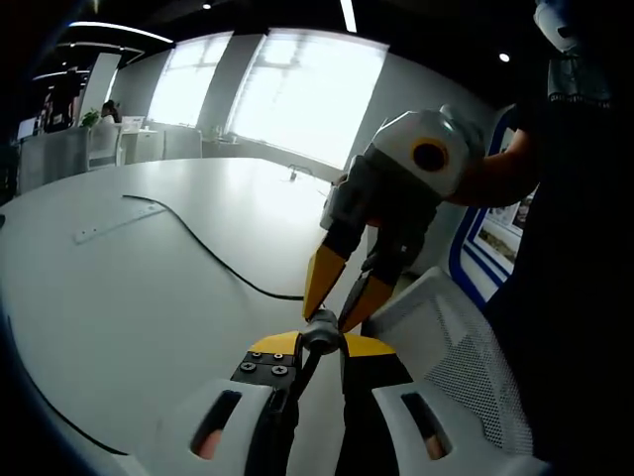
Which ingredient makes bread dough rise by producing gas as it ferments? Yeast
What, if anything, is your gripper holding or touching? A small grey, rounded part with a dark cable-like piece below it is between my jaws.
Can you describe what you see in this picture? A fisheye view of an office shows two grippers with yellow and black jaws meeting at a small grey part, beside a white table with a dark cable lying on it.
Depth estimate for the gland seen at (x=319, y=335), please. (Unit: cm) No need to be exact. 11cm.
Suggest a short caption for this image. Two grippers meeting at a small part
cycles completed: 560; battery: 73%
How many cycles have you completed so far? 560 cycles
